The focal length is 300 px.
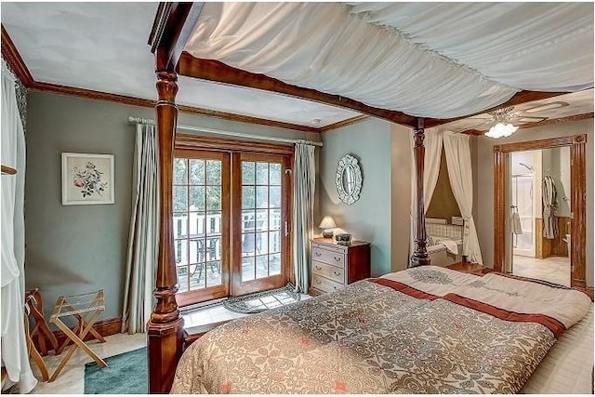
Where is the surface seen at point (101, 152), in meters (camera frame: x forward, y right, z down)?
(3.00, -1.95, -0.46)

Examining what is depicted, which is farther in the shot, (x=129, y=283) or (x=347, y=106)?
(x=129, y=283)

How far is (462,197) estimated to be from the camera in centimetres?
452

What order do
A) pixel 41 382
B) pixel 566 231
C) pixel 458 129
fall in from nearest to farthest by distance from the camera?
pixel 41 382
pixel 458 129
pixel 566 231

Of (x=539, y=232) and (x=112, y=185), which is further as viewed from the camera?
(x=539, y=232)

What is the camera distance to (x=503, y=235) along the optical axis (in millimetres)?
4508

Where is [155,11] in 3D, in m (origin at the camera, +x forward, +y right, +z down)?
(1.60, -0.76, -1.00)

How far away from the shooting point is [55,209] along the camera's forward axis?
110 inches

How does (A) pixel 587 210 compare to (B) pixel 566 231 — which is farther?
(B) pixel 566 231

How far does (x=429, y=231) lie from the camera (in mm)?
4578

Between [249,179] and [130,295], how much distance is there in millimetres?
1893

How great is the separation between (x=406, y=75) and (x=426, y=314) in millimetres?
1242

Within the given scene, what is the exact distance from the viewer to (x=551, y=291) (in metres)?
1.72

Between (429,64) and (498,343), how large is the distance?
1.31m

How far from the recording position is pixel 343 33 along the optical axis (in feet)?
4.09

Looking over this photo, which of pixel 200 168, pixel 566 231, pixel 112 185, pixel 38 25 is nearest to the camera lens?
pixel 38 25

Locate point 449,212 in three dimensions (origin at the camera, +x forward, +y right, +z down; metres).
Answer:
(5.13, 2.60, 0.24)

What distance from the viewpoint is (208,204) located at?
3.74 meters

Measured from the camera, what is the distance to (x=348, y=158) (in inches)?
157

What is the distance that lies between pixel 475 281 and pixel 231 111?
304 cm

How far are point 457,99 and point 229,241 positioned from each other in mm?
2975

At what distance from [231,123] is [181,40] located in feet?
8.84

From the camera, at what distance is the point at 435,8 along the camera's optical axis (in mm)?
1066
